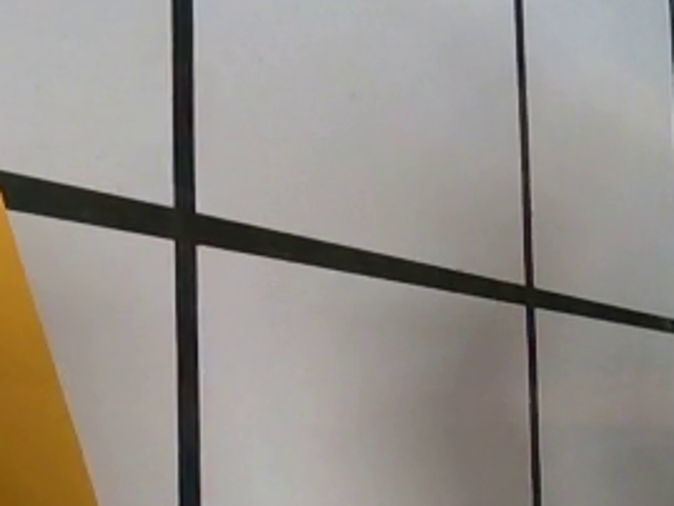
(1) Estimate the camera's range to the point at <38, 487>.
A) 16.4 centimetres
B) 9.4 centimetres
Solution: B) 9.4 centimetres
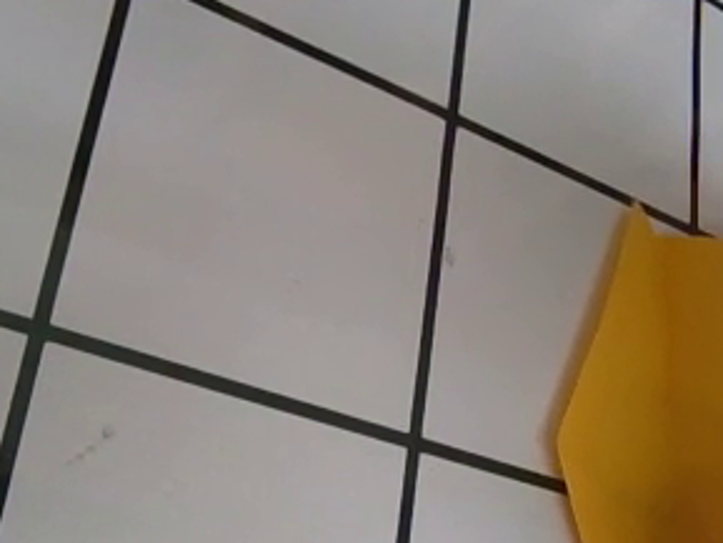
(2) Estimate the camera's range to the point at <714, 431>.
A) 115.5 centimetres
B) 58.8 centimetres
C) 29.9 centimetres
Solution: C) 29.9 centimetres
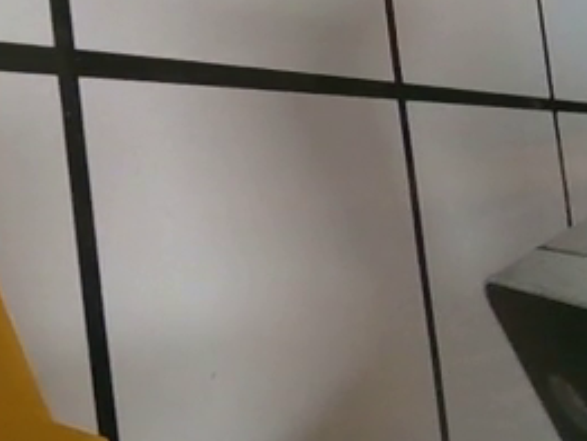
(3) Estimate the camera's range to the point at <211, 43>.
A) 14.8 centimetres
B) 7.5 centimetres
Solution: A) 14.8 centimetres
